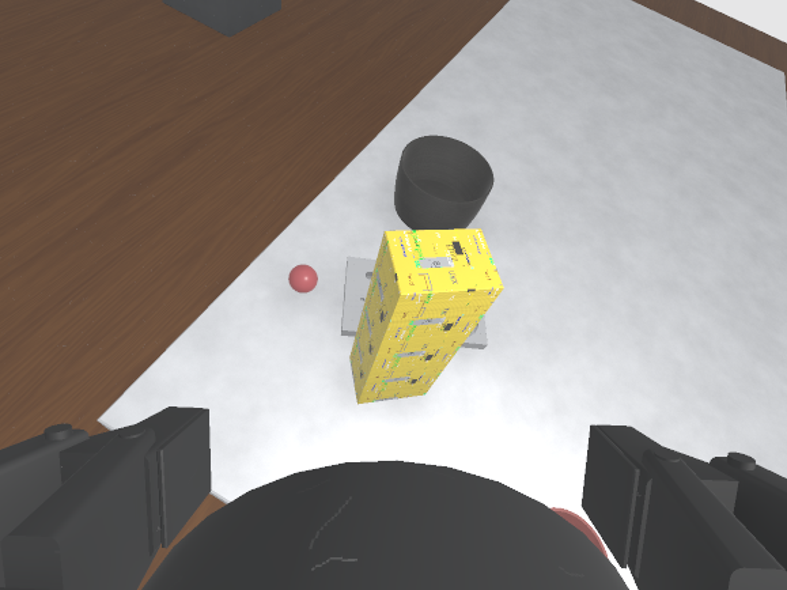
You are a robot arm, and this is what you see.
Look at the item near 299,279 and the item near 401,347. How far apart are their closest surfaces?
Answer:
91 mm
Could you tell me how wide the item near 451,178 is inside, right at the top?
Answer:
125 mm
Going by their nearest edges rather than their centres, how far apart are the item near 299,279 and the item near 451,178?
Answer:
158 mm
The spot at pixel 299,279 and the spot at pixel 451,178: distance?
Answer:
305 mm
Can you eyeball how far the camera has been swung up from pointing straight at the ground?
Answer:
35°
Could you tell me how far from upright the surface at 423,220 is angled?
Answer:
6°
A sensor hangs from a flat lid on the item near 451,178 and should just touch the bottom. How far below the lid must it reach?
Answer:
75 mm
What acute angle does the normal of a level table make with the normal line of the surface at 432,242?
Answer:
0°
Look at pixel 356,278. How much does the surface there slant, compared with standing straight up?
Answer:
90°
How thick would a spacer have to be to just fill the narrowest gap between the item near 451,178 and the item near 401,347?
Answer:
176 mm
